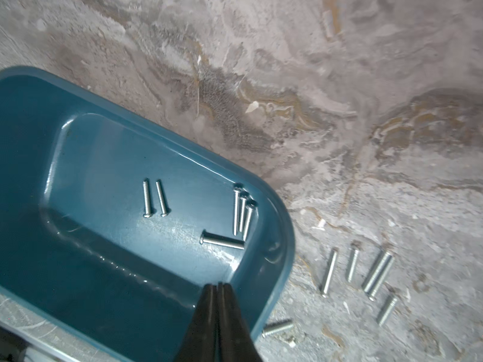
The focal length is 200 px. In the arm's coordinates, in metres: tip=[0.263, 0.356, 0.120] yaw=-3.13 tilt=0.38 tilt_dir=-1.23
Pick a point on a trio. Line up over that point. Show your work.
Trio: pixel (242, 213)
Where the gripper would land: (235, 223)
Offset right in the picture: about 0.006 m
Offset up in the picture: about 0.010 m
Picture right, in the arm's axes = (cos(yaw), sin(yaw)) = (cos(-3.13), sin(-3.13)) = (-1.000, -0.012)
Picture up, in the arm's axes = (-sin(yaw), cos(yaw)) = (0.012, -1.000)
Move = offset right * picture right + offset up * picture up = 0.006 * (-1.000, -0.012) + 0.010 * (0.012, -1.000) = (-0.006, -0.010) m
New position = tip + move = (0.263, 0.356) + (-0.006, -0.010) = (0.257, 0.346) m
Length of the move = sqrt((-0.006)^2 + (-0.010)^2) = 0.012 m
Lined up before the move (within 0.02 m)? 0.012 < 0.02, so yes
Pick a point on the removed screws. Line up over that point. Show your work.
Removed screws: pixel (376, 275)
Where the gripper would land: (235, 223)
Offset right in the picture: about 0.131 m
Offset up in the picture: about -0.040 m
Picture right, in the arm's axes = (cos(yaw), sin(yaw)) = (cos(-3.13), sin(-3.13)) = (-1.000, -0.012)
Picture up, in the arm's axes = (-sin(yaw), cos(yaw)) = (0.012, -1.000)
Move = offset right * picture right + offset up * picture up = 0.131 * (-1.000, -0.012) + (-0.040) * (0.012, -1.000) = (-0.131, 0.038) m
New position = tip + move = (0.263, 0.356) + (-0.131, 0.038) = (0.132, 0.394) m
Length of the move = sqrt((-0.131)^2 + 0.038^2) = 0.136 m
Lined up before the move (within 0.02 m)? 0.136 >= 0.02, so no
